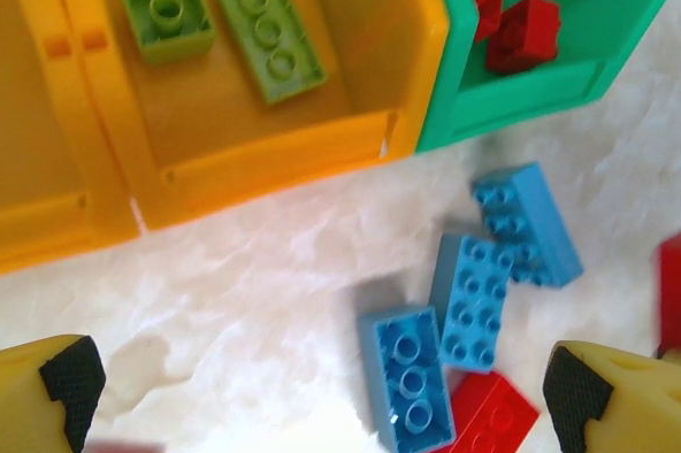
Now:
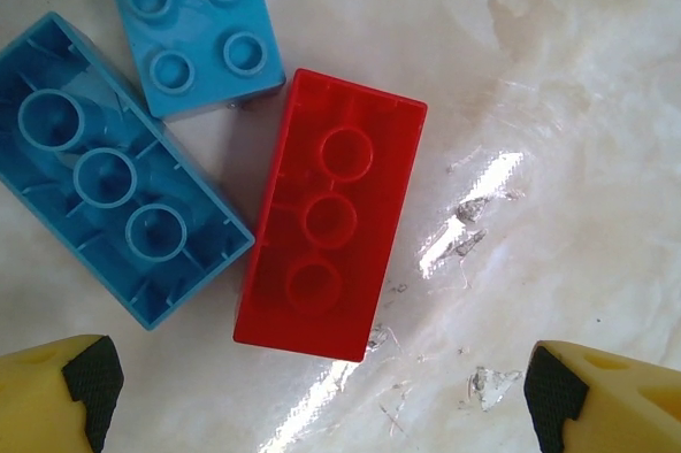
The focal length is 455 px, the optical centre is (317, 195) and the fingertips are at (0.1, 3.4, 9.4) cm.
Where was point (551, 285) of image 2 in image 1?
out of view
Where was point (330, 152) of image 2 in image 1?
[495, 415]
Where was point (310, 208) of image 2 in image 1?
[477, 436]
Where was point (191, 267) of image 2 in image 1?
[422, 438]
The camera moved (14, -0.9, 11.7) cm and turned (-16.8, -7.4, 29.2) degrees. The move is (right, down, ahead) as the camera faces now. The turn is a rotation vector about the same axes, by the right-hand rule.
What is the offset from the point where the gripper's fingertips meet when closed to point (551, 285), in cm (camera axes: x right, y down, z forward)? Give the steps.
In image 1: out of view, so can't triangulate
Depth ≈ 14.1 cm
Right of the camera = (x − centre x) × depth / focal length = (551 − 317) × 14.1 / 455 = 7.3 cm
Down from the camera = (y − centre y) × depth / focal length = (285 − 195) × 14.1 / 455 = 2.8 cm
Offset = (right, down, depth) − fingertips = (7.3, 2.8, 14.1) − (0.1, 3.4, 9.4) = (7.2, -0.6, 4.7) cm
Would closing now pinch that exact spot? no
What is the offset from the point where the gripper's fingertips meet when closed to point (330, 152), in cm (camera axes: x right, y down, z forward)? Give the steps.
In image 1: (495, 415)
Lens distortion: small
Corrected for the turn = (495, 415) rotated by (16.8, 7.4, -29.2) degrees = (605, 156)
Shift in x = 605 − 330 = 275 px
Pixels from centre = 605 − 317 = 288 px
Depth = (focal length × move right − pixels from centre × move ahead) / shift = (455 × 14 − 288 × 11.7) / 275 = (6370 − 3369.6) / 275 = 3000.4 / 275 = 10.9 cm
Right of the camera = (x − centre x) × depth / focal length = (330 − 317) × 10.9 / 455 = 0.3 cm
Down from the camera = (y − centre y) × depth / focal length = (152 − 195) × 10.9 / 455 = -1.0 cm
Offset = (right, down, depth) − fingertips = (0.3, -1.0, 10.9) − (0.1, 3.4, 9.4) = (0.2, -4.4, 1.5) cm
Would closing now pinch that exact spot? no
